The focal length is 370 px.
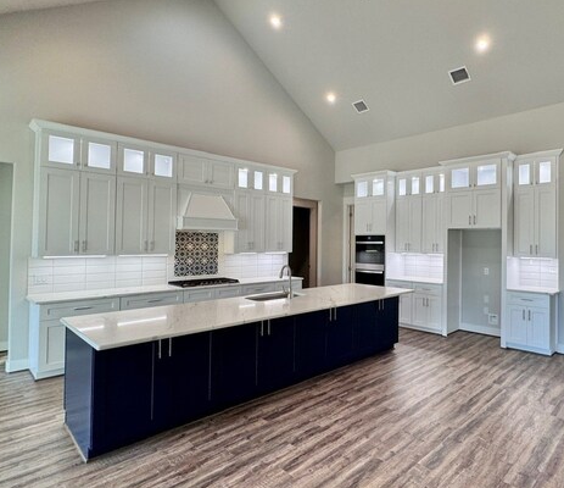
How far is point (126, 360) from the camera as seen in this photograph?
9.18 ft

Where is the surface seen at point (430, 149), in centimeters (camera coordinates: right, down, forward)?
(280, -177, 675)

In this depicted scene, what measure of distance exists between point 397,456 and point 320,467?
22.9 inches

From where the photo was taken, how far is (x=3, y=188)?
5.24 meters

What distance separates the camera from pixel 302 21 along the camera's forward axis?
584cm

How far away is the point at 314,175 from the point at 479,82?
11.9ft

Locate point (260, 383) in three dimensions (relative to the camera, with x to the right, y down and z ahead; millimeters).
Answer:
(-192, 1319, 3600)

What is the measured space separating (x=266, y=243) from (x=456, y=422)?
423 centimetres

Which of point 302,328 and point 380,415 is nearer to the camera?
point 380,415

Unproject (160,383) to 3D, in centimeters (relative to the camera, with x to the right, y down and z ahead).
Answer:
(-92, 106, 297)

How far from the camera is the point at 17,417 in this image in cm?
348

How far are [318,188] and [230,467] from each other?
6.27m

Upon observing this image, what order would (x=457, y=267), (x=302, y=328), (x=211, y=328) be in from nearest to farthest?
(x=211, y=328), (x=302, y=328), (x=457, y=267)

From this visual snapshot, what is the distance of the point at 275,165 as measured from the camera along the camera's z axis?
7.27m

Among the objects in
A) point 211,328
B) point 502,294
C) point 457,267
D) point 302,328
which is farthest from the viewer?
point 457,267

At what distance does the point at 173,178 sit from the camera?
18.0ft

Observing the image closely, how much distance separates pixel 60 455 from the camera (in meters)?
2.85

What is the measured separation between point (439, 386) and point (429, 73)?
4591mm

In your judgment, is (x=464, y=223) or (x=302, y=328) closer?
(x=302, y=328)

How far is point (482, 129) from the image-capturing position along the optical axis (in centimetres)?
600

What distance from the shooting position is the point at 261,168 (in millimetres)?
6587

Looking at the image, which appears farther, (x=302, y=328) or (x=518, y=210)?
(x=518, y=210)

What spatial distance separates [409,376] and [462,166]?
3557 mm
